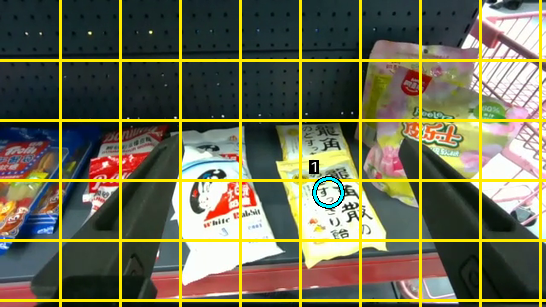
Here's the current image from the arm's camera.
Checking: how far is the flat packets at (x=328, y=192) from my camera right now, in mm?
About 391 mm

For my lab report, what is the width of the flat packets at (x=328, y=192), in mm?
About 108 mm

